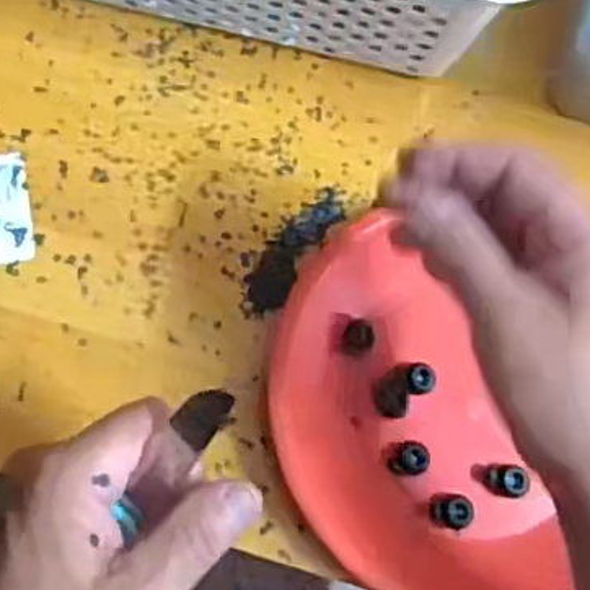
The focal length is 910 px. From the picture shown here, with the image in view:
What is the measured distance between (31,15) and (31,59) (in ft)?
0.091

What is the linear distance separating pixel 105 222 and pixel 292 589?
1.806 feet

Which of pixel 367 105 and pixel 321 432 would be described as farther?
pixel 367 105

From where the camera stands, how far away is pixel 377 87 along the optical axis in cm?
51.1

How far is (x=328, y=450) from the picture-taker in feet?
1.453

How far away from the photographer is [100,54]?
49.0cm

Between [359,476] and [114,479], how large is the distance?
0.146m

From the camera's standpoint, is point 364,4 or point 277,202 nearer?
point 364,4

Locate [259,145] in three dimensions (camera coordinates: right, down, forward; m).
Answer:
(-0.019, -0.081, 0.489)

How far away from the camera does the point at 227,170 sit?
48.4 centimetres

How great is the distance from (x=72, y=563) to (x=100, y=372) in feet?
0.456

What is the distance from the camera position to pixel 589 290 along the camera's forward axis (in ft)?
1.070

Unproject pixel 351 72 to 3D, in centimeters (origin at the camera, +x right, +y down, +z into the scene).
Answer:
(3.2, -12.5, 51.0)

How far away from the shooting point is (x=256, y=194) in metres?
0.482

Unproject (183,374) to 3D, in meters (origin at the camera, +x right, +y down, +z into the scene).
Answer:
(-0.055, 0.038, 0.454)

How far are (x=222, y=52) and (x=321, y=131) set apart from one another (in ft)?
0.234

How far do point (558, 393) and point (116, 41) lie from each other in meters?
0.306

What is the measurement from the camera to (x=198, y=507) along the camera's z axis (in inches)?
13.52

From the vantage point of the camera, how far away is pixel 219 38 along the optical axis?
0.498 m

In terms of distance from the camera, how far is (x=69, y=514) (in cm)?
32.7
